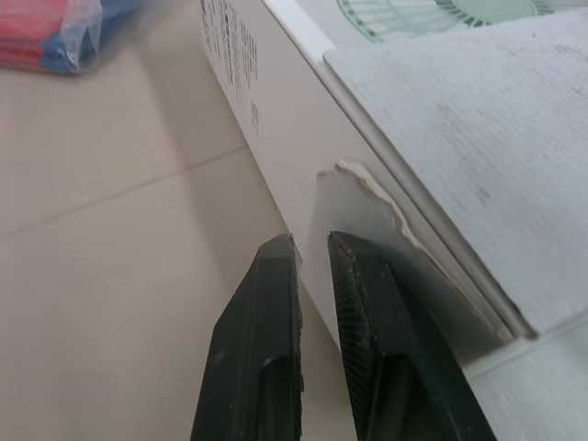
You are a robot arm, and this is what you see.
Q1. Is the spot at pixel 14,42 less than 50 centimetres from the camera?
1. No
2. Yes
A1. 2

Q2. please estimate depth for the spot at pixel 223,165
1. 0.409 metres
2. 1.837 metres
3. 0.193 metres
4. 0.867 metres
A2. 3

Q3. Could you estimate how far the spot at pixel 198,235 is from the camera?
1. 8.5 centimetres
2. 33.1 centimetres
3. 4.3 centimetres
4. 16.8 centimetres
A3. 4

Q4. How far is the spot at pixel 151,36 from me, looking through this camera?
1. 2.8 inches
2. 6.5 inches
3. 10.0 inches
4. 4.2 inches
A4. 3

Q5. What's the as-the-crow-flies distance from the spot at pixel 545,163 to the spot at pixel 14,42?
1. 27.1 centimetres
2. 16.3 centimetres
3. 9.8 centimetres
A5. 1

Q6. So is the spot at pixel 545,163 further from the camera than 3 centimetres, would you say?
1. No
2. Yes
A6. 2

